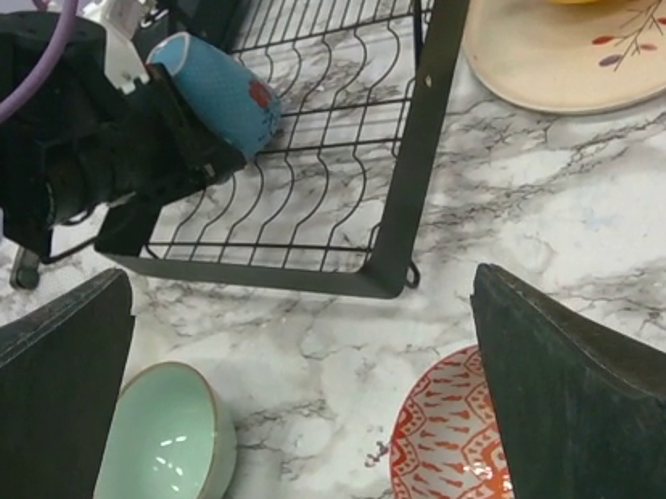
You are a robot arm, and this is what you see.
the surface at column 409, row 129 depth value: 423 mm
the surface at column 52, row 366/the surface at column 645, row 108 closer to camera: the surface at column 52, row 366
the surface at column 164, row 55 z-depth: 490 mm
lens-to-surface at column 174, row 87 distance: 463 mm
